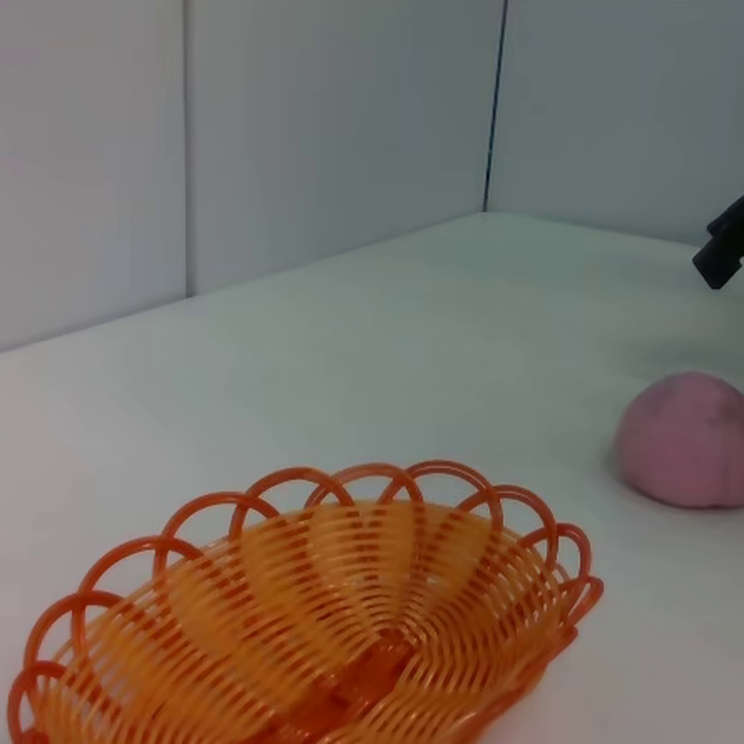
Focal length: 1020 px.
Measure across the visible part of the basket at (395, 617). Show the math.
Real size: about 14.4 cm
Opposite edges: (57, 602), (596, 602)
Size in pixels = 596 - 57 = 539 px
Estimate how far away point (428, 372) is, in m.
0.543
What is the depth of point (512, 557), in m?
0.324
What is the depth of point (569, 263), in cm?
77.0
